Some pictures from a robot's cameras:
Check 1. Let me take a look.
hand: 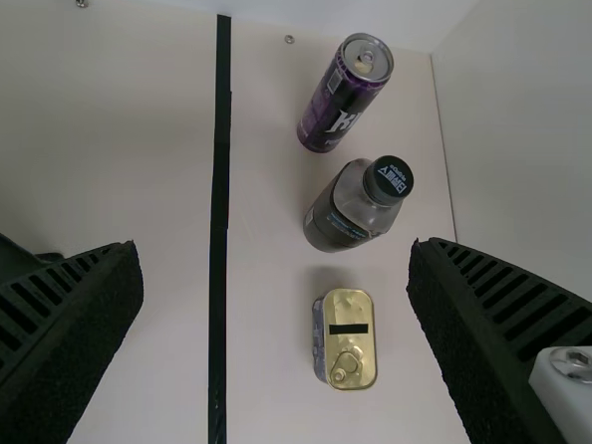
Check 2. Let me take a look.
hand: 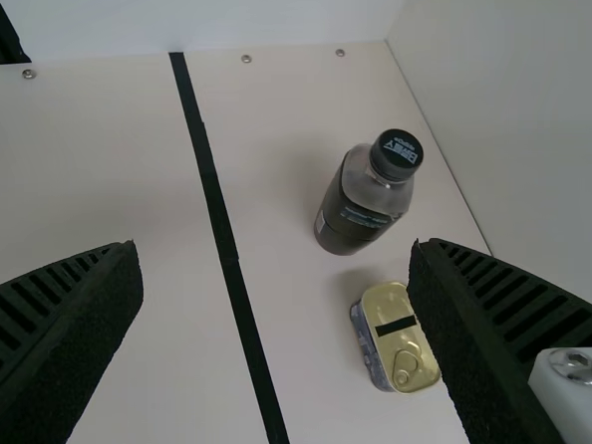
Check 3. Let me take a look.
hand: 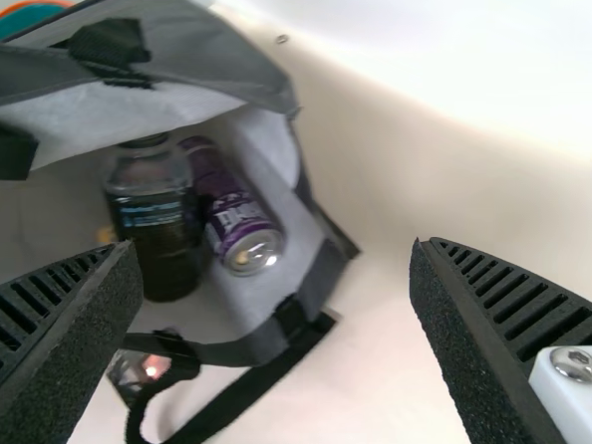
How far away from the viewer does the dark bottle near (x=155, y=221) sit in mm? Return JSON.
{"result_mm": 286}
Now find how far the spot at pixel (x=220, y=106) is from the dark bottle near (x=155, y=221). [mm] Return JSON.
{"result_mm": 111}
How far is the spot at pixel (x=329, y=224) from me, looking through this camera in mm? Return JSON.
{"result_mm": 372}
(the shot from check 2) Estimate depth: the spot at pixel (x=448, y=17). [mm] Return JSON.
{"result_mm": 475}
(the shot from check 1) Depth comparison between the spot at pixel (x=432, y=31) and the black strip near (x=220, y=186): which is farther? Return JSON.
{"result": "spot at pixel (x=432, y=31)"}
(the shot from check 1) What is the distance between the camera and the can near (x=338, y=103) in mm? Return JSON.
{"result_mm": 398}
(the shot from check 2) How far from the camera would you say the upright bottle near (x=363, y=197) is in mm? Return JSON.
{"result_mm": 327}
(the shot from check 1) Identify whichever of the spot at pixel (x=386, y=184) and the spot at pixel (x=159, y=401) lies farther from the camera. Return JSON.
{"result": "spot at pixel (x=159, y=401)"}
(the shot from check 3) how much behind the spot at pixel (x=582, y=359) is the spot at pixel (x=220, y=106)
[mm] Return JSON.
{"result_mm": 157}
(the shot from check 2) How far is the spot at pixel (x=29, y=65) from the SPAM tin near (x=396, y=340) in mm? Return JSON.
{"result_mm": 508}
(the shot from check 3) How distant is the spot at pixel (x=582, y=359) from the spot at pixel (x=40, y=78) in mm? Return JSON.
{"result_mm": 234}
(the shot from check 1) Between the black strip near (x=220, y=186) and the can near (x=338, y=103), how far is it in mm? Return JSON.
{"result_mm": 162}
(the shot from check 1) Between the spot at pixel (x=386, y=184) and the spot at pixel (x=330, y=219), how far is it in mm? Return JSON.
{"result_mm": 75}
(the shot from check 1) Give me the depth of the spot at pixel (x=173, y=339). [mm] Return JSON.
{"result_mm": 396}
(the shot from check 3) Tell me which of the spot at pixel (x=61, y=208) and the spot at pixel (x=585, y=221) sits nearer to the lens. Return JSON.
{"result": "spot at pixel (x=585, y=221)"}
